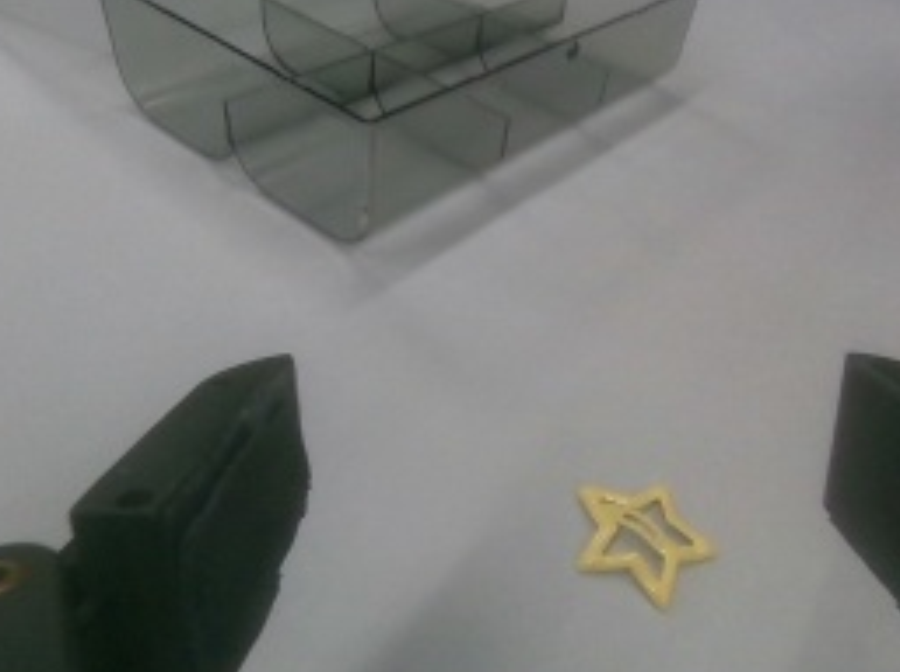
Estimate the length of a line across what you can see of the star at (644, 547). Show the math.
Actual size ≈ 2.8 cm
Opposite edges: (586, 547), (712, 547)
Size in pixels = 712 - 586 = 126 px
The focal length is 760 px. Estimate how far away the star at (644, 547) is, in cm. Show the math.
Distance = focal length · actual size / size in pixels = 760 · 2.8 / 126 = 16.9 cm
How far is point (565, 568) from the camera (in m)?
0.158
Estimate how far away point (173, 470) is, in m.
0.069
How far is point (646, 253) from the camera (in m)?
0.240
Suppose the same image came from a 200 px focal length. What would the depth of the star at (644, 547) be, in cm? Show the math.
Distance = focal length · actual size / size in pixels = 200 · 2.8 / 126 = 4.4 cm
